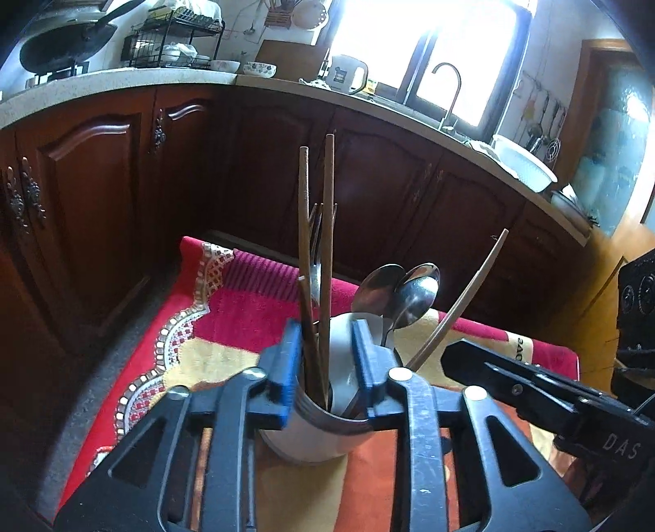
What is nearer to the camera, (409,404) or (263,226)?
(409,404)

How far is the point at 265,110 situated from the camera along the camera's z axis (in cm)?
76.4

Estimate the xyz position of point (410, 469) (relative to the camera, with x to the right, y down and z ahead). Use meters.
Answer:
(0.020, 0.046, 0.042)

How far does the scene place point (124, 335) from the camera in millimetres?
625

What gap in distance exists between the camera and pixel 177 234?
33.66 inches

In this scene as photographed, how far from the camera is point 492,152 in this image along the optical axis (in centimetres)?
72.2

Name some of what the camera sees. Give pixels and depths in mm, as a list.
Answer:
- patterned cloth (212, 323): 274 mm
- steel utensil holder (311, 429): 131 mm

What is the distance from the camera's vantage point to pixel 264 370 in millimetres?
83

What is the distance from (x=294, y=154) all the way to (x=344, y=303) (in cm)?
72.6

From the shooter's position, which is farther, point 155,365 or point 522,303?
point 522,303

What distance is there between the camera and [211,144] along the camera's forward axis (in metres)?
0.815

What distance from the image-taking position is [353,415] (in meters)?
0.150

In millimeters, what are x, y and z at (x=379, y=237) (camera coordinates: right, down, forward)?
(221, -122, 992)

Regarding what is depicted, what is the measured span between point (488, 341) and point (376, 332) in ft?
0.947

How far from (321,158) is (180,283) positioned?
2.314 ft

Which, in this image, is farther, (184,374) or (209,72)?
(209,72)

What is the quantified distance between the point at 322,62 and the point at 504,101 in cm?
105.9

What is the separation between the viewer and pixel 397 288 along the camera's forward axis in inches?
6.40
